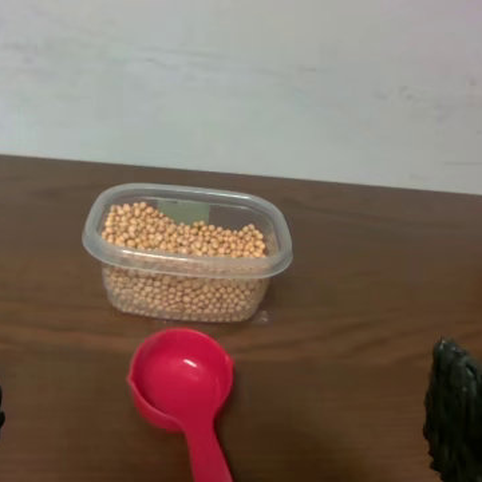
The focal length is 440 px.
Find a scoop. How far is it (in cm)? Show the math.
Location: (180, 372)
Edge pixels: (135, 405), (221, 405)
Size in pixels = 221 - 135 = 86 px
True size ≈ 5.1 cm
Depth = focal length * true size / size in pixels = 440 * 5.1 / 86 = 26.1 cm
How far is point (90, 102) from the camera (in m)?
0.57
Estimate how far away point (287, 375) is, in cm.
31.3
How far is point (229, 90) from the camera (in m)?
0.57
